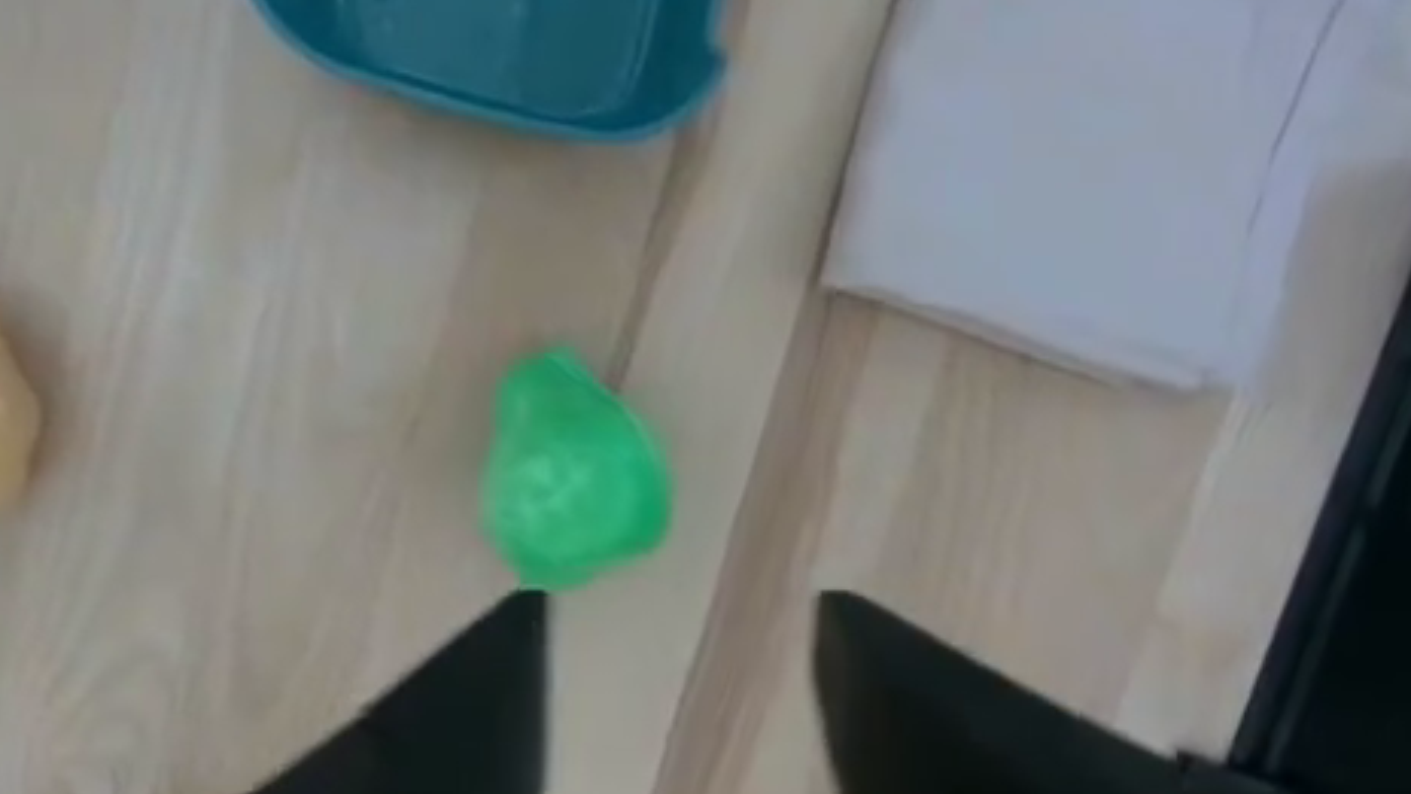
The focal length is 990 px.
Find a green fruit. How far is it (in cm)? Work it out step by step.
Pixel: (579, 470)
Opposite edges: (513, 366), (613, 567)
Size in the image = √((613 - 513)² + (567 - 366)²) = 225 px
Real size ≈ 5.8 cm
Depth = focal length · real size / size in the image = 990 · 5.8 / 225 = 25.5 cm
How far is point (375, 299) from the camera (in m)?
0.263
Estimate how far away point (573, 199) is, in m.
0.267
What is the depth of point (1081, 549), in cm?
30.4
